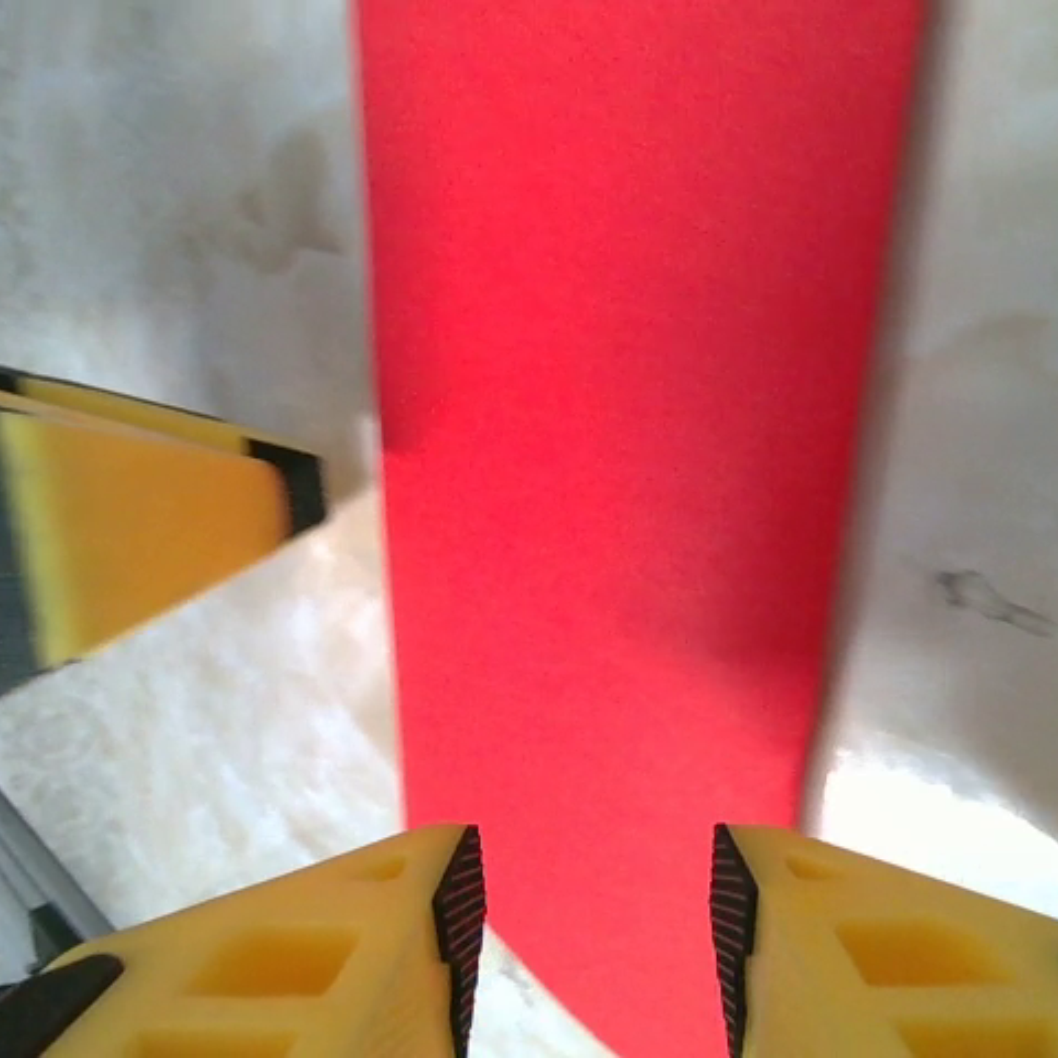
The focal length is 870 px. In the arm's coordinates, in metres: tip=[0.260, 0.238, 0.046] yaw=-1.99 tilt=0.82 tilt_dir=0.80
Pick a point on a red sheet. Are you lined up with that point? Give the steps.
Red sheet: pixel (633, 197)
Spot straight below the gripper: (789, 756)
Error right in the picture ≈ -0.028 m
Error up in the picture ≈ 0.076 m
Picture right, in the arm's axes = (cos(yaw), sin(yaw)) = (cos(-1.99), sin(-1.99)) = (-0.407, -0.913)
Picture up, in the arm's axes = (-sin(yaw), cos(yaw)) = (0.913, -0.407)
Move = error right × picture right + error up × picture up = -0.028 × (-0.407, -0.913) + 0.076 × (0.913, -0.407) = (0.081, -0.005) m
New position = tip + move = (0.260, 0.238) + (0.081, -0.005) = (0.341, 0.233) m
Distance to move = √(0.081² + (-0.005)²) = 0.081 m
Lined up (within 0.02 m)? 0.081 ≥ 0.02, so no
